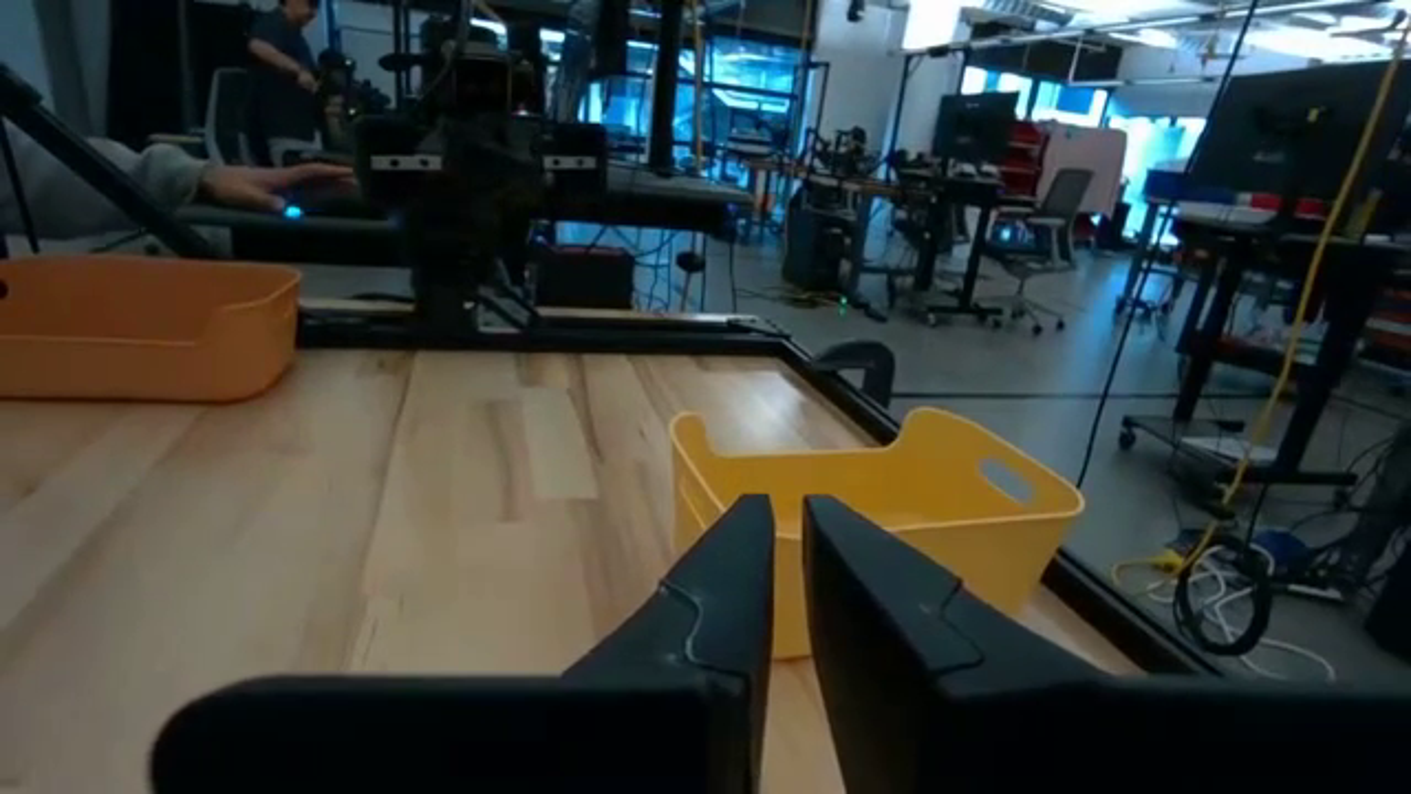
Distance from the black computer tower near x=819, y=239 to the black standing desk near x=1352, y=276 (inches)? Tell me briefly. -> Straight line: 116.0 inches.
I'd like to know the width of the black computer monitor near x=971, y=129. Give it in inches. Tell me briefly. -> Just about 17.5 inches.
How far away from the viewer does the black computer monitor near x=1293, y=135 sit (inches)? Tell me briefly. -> Close to 74.2 inches.
